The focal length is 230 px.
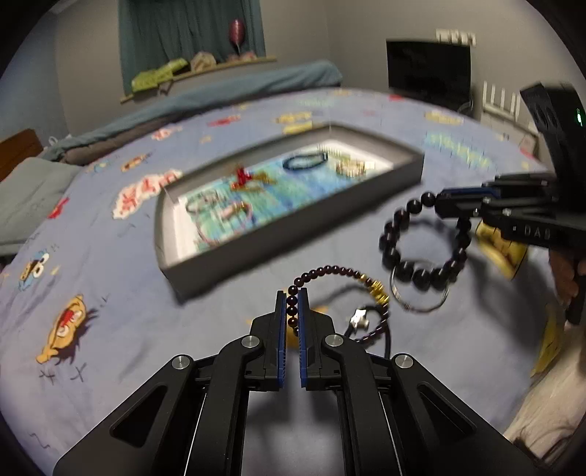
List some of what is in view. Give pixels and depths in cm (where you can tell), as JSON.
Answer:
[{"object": "long grey tray", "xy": [293, 234], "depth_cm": 18.2}, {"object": "small-bead bracelet", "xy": [341, 272]}, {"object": "large-bead bracelet", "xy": [421, 270]}, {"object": "wire ring", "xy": [417, 309]}]

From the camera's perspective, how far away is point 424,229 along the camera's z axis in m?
0.18

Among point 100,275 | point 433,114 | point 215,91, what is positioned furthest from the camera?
point 215,91

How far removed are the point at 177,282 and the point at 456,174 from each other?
355 millimetres

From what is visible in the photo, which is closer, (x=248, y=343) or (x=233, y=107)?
(x=248, y=343)

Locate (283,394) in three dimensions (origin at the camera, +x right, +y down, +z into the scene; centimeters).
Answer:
(-0.6, 9.0, 11.0)

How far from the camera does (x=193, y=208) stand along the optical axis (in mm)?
267

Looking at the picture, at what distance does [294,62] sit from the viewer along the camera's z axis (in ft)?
6.10

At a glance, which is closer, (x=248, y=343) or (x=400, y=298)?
(x=248, y=343)

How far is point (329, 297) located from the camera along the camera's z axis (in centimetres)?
15.2

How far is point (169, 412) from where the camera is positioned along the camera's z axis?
4.2 centimetres

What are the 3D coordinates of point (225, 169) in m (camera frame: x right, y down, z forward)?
(-0.099, -0.107, 0.308)

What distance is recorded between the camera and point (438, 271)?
0.14m

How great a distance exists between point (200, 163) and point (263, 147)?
0.16m

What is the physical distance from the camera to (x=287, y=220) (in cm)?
17.1

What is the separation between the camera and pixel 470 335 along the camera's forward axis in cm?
11.3

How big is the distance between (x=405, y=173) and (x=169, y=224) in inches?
10.81

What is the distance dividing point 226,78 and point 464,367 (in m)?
2.50
